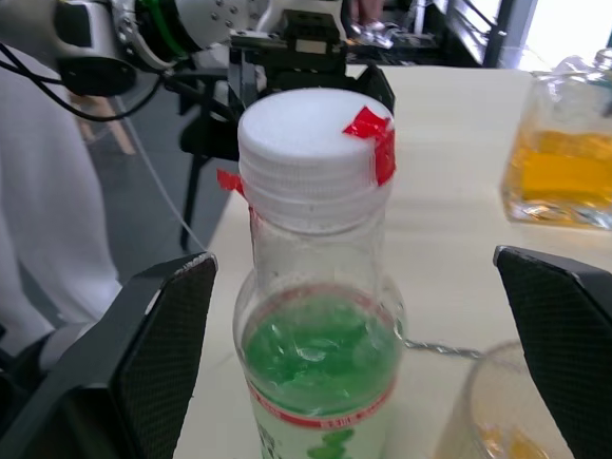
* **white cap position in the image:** [316, 154]
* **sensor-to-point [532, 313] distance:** 87 mm
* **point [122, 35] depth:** 358 mm
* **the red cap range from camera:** not in frame
